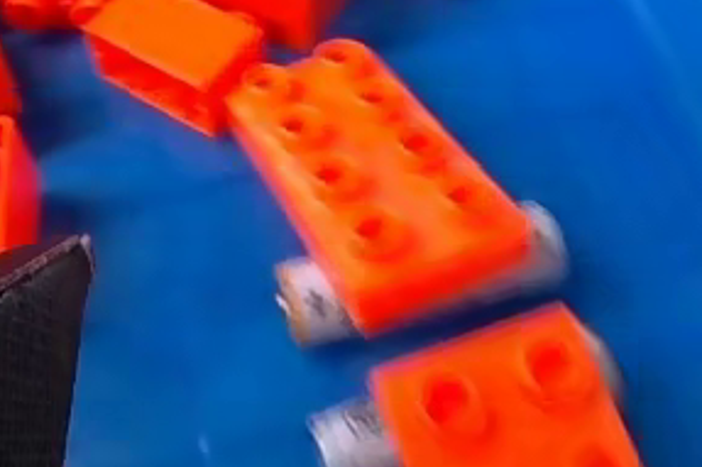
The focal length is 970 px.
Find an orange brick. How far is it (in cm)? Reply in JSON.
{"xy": [402, 218], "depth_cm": 15.0}
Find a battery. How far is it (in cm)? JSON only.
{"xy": [316, 316], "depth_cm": 15.7}
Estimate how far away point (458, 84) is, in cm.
19.4
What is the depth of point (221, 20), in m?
0.19
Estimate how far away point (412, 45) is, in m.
0.20
